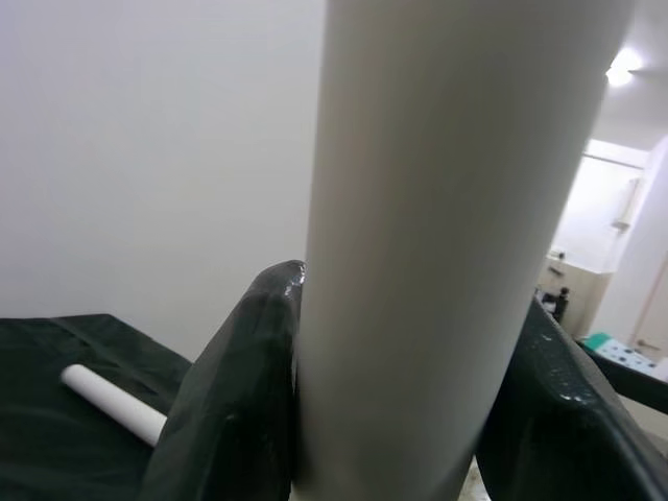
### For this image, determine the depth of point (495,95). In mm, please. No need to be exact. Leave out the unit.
55

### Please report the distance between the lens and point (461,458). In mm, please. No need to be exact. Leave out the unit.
62

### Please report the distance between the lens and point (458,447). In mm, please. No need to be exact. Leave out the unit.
60

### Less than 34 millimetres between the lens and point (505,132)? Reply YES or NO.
NO.

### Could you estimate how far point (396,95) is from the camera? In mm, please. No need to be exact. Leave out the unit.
57

